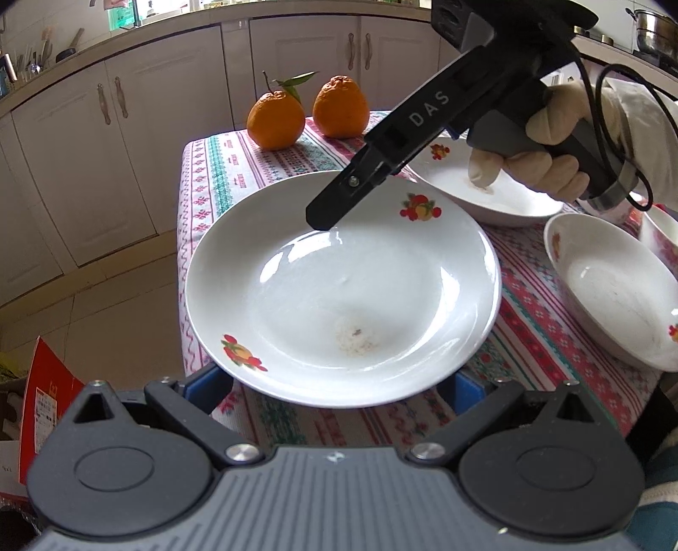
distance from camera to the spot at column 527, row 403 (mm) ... 79
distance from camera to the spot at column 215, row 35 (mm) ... 668
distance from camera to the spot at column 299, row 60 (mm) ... 837
